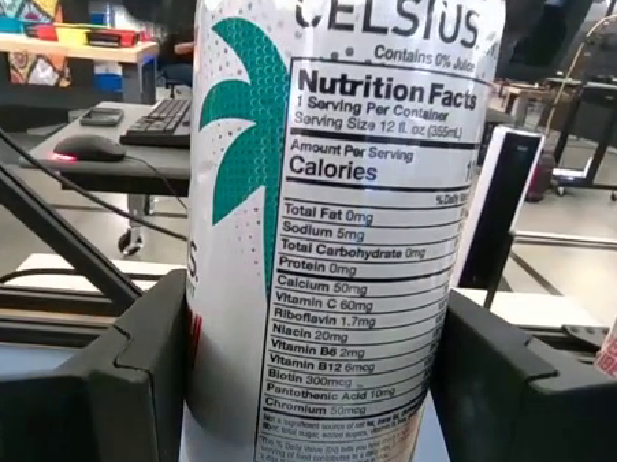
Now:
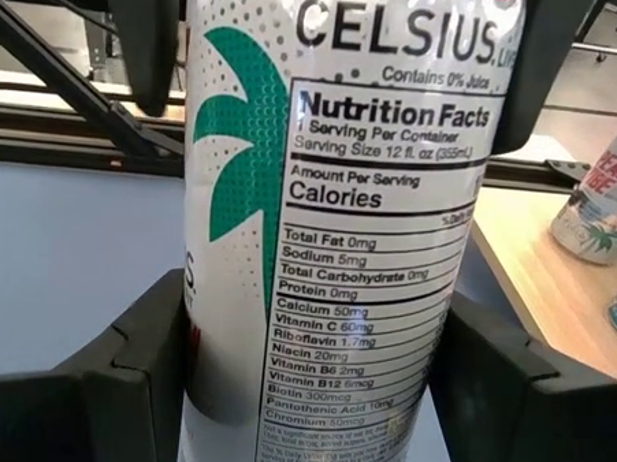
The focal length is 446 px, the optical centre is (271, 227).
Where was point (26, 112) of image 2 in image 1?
[60, 296]
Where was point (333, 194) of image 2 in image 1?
moved
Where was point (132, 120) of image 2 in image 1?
hidden
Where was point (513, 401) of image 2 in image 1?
on the gripper
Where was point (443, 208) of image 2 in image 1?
moved
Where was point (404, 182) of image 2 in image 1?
moved
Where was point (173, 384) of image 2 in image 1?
on the gripper
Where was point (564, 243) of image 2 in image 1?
hidden
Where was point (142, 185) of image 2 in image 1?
hidden
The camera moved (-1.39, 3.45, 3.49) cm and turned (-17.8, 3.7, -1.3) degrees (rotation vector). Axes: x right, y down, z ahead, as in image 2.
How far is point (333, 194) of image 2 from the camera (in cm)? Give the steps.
In image 1: it moved, so can't triangulate
Depth ≈ 6.5 cm
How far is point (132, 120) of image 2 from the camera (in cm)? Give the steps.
In image 1: hidden, so can't triangulate
Depth ≈ 40.5 cm
